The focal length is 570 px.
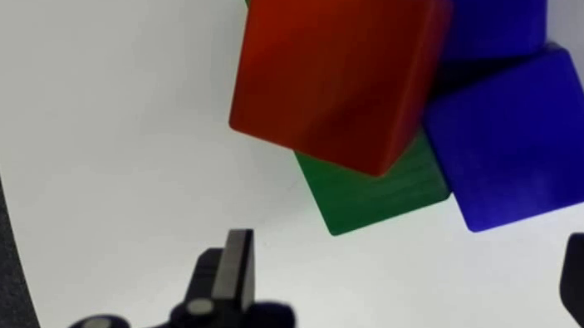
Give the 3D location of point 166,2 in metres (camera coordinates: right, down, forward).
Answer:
(-0.062, -0.079, 0.282)

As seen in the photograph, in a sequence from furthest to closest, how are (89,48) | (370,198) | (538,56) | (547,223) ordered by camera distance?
(89,48), (547,223), (370,198), (538,56)

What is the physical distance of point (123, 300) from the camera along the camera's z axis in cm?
34.0

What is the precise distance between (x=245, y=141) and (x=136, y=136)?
66 mm

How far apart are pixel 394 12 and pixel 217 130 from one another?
0.159 m

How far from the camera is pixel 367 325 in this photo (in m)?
0.282

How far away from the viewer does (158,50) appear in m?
0.290

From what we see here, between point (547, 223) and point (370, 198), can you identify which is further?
point (547, 223)

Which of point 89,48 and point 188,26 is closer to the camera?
point 188,26

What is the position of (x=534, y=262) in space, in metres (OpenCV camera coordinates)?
(0.105, 0.043, 0.244)

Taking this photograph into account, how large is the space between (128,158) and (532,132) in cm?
21.2

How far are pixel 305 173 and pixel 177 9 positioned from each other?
0.118m

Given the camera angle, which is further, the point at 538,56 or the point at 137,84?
the point at 137,84

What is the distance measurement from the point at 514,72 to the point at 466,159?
0.106 feet

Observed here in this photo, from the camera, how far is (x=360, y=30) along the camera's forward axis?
14.9 centimetres

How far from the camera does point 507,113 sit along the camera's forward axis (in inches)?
7.35

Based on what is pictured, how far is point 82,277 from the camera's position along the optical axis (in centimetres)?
34.9

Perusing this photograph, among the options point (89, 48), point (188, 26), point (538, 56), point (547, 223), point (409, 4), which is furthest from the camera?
point (89, 48)

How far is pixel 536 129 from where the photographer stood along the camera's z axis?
184mm

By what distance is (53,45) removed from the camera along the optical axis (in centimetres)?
31.5

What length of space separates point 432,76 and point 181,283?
0.642 ft

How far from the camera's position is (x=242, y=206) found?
29.3cm

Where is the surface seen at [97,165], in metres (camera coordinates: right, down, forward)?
(-0.110, 0.001, 0.323)
